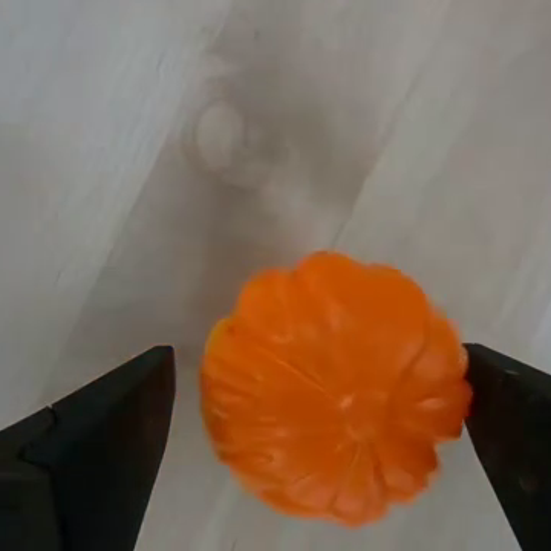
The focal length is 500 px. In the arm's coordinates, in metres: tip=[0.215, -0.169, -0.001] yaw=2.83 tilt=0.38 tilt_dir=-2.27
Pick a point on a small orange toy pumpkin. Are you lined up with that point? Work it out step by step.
Small orange toy pumpkin: pixel (334, 387)
Where the gripper would land: (304, 367)
Error right in the image: about 0.000 m
Error up in the image: about 0.000 m
Image right, in the arm's axes = (cos(yaw), sin(yaw)) = (cos(2.83), sin(2.83)) = (-0.952, 0.307)
Image up, in the arm's axes = (-sin(yaw), cos(yaw)) = (-0.307, -0.952)
Move = error right * image right + error up * image up = 0.000 * (-0.952, 0.307) + 0.000 * (-0.307, -0.952) = (0.000, 0.000) m
Target = tip + move = (0.215, -0.169) + (0.000, 0.000) = (0.215, -0.169) m
Distance to move = sqrt(0.000^2 + 0.000^2) = 0.000 m
Lined up (within 0.02 m)? 0.000 < 0.02, so yes
